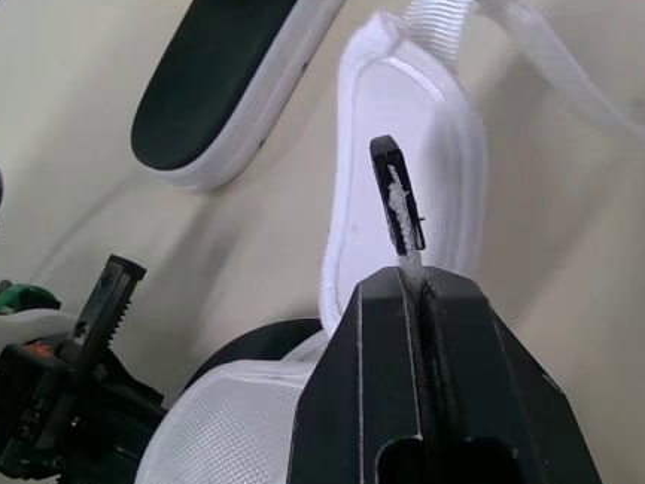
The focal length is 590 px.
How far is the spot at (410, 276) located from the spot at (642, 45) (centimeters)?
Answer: 15.3 centimeters or so.
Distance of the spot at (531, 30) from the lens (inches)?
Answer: The depth is 5.0 inches.
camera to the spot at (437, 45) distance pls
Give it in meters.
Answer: I'd say 0.124 meters.
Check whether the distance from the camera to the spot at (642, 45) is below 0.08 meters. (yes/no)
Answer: no
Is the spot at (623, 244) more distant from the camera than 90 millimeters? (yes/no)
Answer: yes
